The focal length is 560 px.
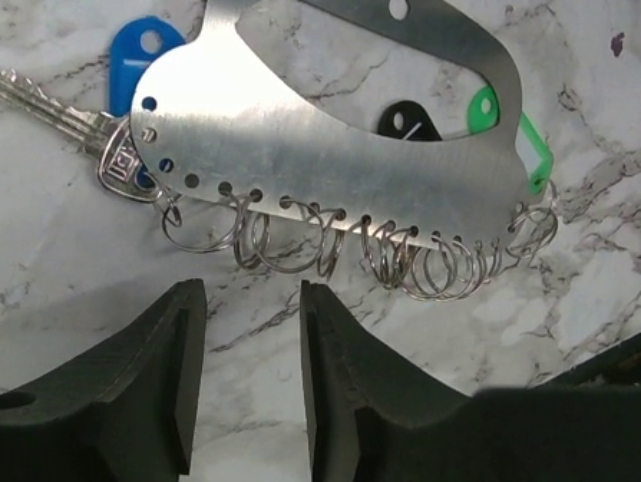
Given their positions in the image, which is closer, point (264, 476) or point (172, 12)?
point (172, 12)

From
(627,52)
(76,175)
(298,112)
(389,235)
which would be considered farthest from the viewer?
(627,52)

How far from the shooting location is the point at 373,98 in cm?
18.7

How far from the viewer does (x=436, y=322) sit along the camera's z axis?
22.4 cm

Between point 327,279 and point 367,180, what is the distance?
37mm

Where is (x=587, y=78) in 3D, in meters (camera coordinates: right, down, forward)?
(0.107, -0.066, 0.231)

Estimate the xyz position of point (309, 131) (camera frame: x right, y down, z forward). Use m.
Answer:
(-0.004, -0.034, 0.176)

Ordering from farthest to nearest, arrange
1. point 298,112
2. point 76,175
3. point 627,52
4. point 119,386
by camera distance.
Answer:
point 627,52
point 298,112
point 76,175
point 119,386

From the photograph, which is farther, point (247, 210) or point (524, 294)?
point (524, 294)

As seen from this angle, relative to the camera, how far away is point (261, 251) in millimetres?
181

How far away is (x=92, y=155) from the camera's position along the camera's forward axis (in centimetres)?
15.0

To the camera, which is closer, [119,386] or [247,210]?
[119,386]

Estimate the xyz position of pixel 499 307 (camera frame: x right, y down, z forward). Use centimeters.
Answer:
(7.3, 2.7, 23.8)

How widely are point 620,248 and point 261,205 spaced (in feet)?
0.592

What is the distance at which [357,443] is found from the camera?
6.8 cm

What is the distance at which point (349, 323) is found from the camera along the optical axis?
0.110m

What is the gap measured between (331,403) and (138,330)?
0.124ft

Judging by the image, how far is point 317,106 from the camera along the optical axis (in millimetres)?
179

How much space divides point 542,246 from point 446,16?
0.344 feet

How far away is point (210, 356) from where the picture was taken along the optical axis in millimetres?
181

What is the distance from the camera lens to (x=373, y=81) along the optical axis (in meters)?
0.186

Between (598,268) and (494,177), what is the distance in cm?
8.5

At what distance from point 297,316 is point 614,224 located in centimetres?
15.8
